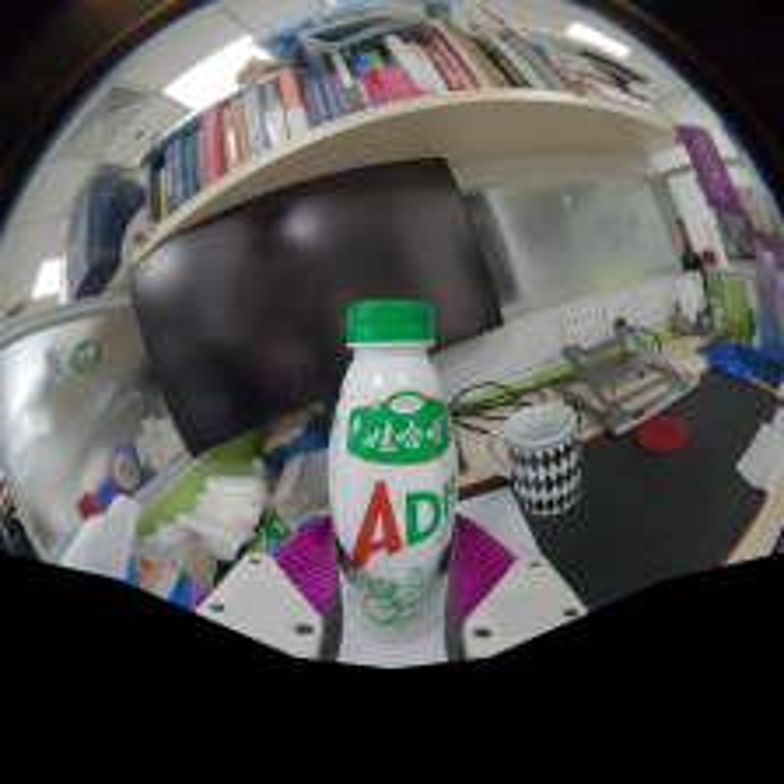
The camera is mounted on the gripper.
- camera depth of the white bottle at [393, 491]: 9.8 centimetres.
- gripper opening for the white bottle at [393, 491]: 4.5 centimetres.
